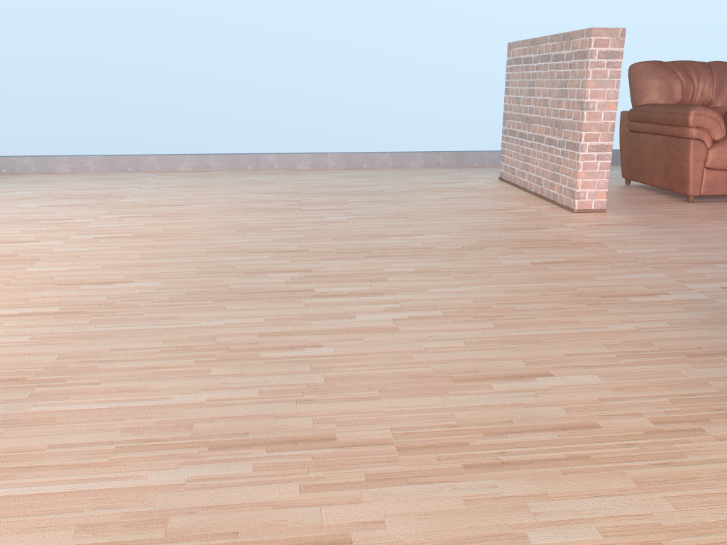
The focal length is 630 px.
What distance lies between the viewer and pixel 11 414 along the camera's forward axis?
4.90 ft

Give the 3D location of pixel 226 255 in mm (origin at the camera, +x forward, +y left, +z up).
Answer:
(2870, 623, 76)

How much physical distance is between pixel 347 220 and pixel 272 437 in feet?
7.60

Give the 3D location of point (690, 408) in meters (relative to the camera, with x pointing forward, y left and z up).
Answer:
(1.53, -0.79, -0.33)

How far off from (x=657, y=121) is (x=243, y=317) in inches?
137

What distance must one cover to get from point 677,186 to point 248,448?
384 centimetres

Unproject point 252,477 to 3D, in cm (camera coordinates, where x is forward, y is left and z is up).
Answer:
(126, 22, -41)

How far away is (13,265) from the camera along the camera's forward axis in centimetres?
271

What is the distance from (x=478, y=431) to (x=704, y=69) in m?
4.34

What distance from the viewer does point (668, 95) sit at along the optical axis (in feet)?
15.0

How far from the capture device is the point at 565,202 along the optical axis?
13.0 ft

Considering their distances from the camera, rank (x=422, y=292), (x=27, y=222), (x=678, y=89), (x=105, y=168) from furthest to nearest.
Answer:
(x=105, y=168) → (x=678, y=89) → (x=27, y=222) → (x=422, y=292)

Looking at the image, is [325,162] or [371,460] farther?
[325,162]

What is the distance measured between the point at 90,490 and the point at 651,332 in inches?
65.1

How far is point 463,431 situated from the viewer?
4.67ft

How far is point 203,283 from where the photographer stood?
2474 mm

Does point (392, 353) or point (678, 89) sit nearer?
point (392, 353)

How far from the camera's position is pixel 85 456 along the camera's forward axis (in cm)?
133

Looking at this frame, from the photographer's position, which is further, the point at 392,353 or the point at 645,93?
the point at 645,93

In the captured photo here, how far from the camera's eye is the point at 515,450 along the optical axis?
135 cm

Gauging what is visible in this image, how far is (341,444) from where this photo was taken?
137 centimetres

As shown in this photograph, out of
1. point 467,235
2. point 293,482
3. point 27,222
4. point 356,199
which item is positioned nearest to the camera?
point 293,482

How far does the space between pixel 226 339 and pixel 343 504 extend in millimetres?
877
